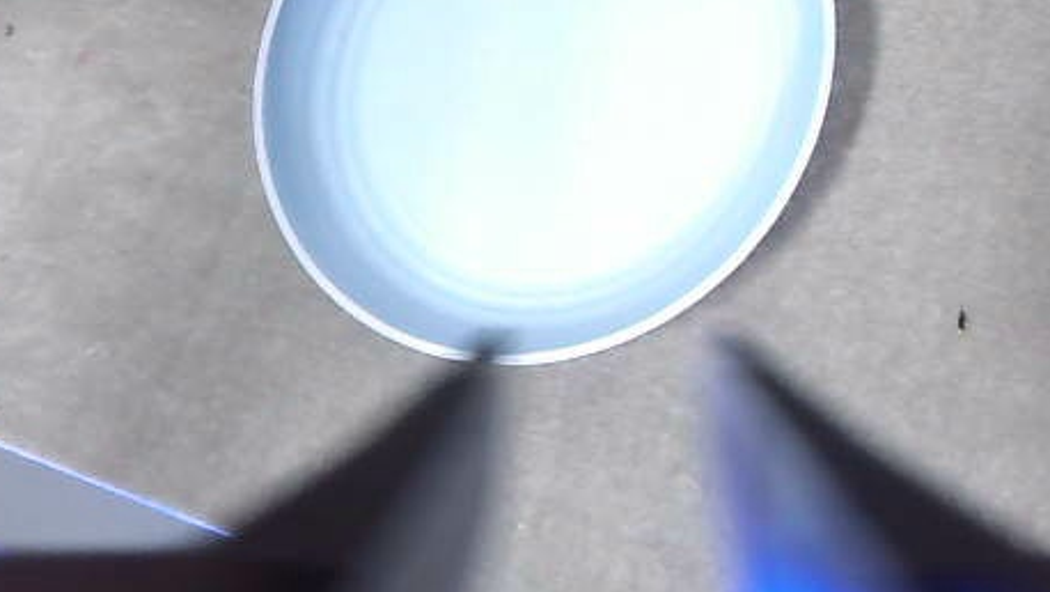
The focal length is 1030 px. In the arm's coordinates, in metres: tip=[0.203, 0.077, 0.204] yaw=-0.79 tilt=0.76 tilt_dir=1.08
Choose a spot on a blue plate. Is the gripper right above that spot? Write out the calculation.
Blue plate: at (549, 67)
Spot straight below the gripper: (788, 480)
Gap right in the picture ≈ -0.076 m
Gap up in the picture ≈ 0.137 m
Picture right, in the arm's axes = (cos(yaw), sin(yaw)) = (cos(-0.79), sin(-0.79)) = (0.704, -0.710)
Picture up, in the arm's axes = (-sin(yaw), cos(yaw)) = (0.710, 0.704)
Move = gap right × picture right + gap up × picture up = -0.076 × (0.704, -0.710) + 0.137 × (0.710, 0.704) = (0.044, 0.150) m
New position = tip + move = (0.203, 0.077) + (0.044, 0.150) = (0.247, 0.227) m
Distance to move = √(0.044² + 0.150²) = 0.156 m
Lined up (within 0.02 m)? 0.156 ≥ 0.02, so no
